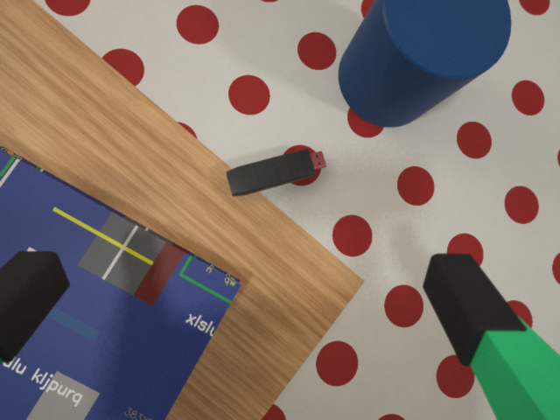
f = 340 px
Operator: Is the cylinder seen at <419, 55> nearer to the point the photo was taken from than the plug seen at <274, 171>? Yes or no?
Robot: yes
Operator: Estimate the camera's range to the spot at <464, 79>. (in centimeters) Tell me briefly.
Robot: 12.7 cm or so.
Operator: Depth reading at the spot at <378, 302>? (in centimeters) Tell me briefly.
Robot: 16.8 cm.
Operator: I want to know how far the spot at <109, 343> is from the camera. (in centimeters) Answer in a sentence.
Robot: That's 13.3 cm.
Operator: Which is nearer to the camera, would you say: the spot at <104, 248> or the spot at <321, 99>? Answer in a sentence.
Robot: The closer one is the spot at <104, 248>.
Operator: How far into the scene is the spot at <262, 252>, counting from the camera? (in centimeters) Answer in a sentence.
Robot: Its depth is about 16.3 cm.
Operator: Depth reading at the spot at <246, 360>? (in centimeters) Answer in a sentence.
Robot: The camera is 15.7 cm from the spot at <246, 360>.
Operator: Using depth, how far is the plug seen at <274, 171> from the cylinder seen at <419, 55>? (in centimeters) Tell me briefly.
Robot: Around 7.5 cm.
